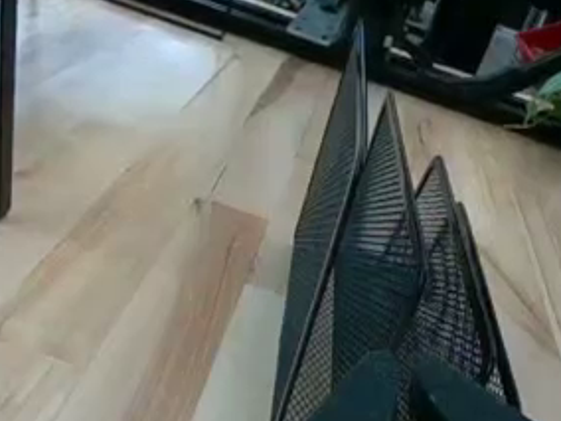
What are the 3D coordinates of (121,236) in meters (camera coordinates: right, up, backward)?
(-0.079, -0.014, -0.329)

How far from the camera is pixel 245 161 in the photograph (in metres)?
0.43

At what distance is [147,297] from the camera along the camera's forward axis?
296mm

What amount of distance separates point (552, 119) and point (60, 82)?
0.54 metres

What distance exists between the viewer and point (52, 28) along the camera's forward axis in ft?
1.80

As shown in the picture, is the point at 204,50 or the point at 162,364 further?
the point at 204,50

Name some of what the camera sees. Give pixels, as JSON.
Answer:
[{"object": "mesh rack", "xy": [388, 281]}]

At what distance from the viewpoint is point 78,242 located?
1.044ft

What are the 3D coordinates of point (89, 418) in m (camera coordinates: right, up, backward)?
(-0.069, -0.076, -0.234)

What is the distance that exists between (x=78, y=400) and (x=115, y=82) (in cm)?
30.3

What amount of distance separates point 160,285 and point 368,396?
0.760ft

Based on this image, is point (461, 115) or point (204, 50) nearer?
point (204, 50)

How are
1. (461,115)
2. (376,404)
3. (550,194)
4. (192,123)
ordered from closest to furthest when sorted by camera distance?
(376,404) < (192,123) < (550,194) < (461,115)

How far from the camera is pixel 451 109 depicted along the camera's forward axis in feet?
2.41

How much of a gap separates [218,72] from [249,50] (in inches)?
3.79

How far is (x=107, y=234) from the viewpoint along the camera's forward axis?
1.076 ft

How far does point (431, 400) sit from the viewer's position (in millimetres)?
82

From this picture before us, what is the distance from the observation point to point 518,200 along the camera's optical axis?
22.37 inches
